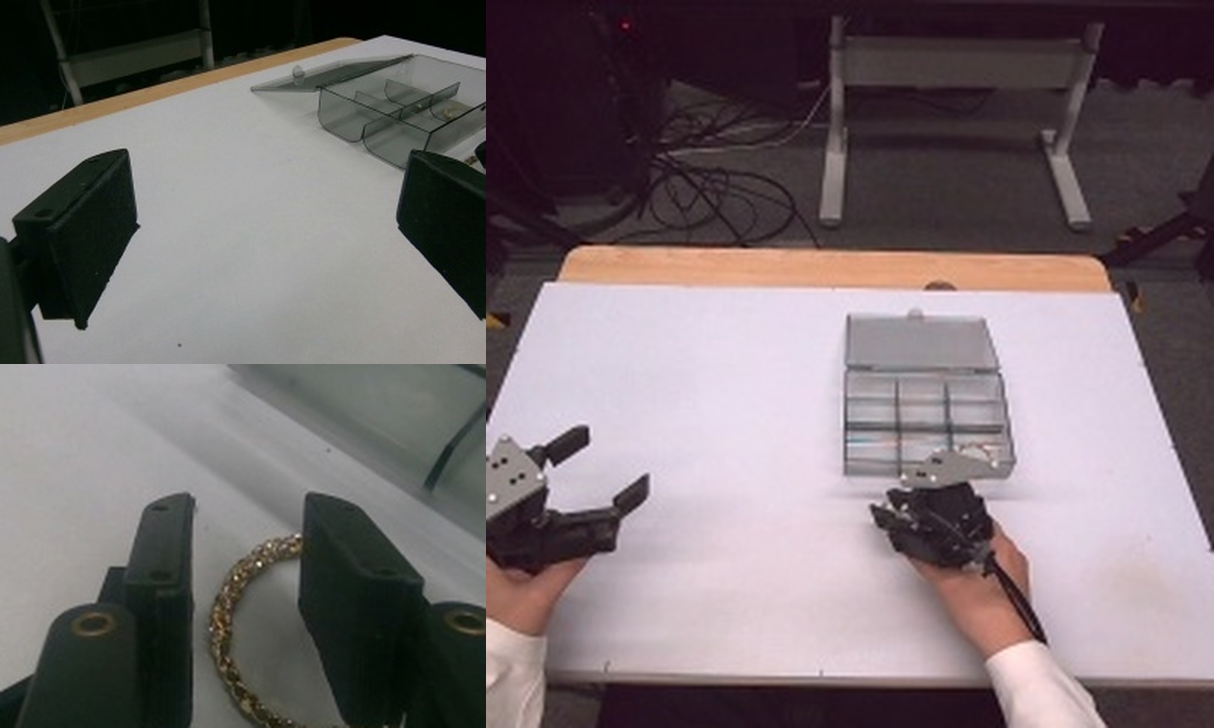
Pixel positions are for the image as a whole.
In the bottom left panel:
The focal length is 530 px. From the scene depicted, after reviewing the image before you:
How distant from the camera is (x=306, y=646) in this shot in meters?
0.115

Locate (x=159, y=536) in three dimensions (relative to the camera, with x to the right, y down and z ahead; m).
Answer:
(-0.013, -0.002, 0.083)

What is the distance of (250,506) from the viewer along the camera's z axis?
12.9 centimetres

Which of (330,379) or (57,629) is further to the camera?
(330,379)

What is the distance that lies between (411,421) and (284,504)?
0.036 m

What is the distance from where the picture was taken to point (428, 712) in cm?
6.8

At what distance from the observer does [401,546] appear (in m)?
0.126

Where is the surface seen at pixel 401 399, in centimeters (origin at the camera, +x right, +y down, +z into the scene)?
(3.1, -2.9, 10.5)

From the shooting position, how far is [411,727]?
7.3cm

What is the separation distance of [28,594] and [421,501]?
94mm

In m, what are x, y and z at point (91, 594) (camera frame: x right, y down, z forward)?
(-0.034, 0.011, 0.118)

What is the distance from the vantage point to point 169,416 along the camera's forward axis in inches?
5.57

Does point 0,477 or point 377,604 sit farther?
point 0,477

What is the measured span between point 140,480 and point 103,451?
14 mm

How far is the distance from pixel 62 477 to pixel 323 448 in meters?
0.068

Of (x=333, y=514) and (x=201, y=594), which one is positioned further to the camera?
(x=201, y=594)

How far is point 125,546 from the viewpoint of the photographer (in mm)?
124

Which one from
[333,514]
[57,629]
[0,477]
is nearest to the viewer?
[57,629]

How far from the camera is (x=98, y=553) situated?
122 millimetres

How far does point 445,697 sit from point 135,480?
92 mm

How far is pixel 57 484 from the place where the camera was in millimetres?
131

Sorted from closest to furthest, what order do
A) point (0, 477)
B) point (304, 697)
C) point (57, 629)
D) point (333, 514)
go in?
point (57, 629), point (333, 514), point (304, 697), point (0, 477)
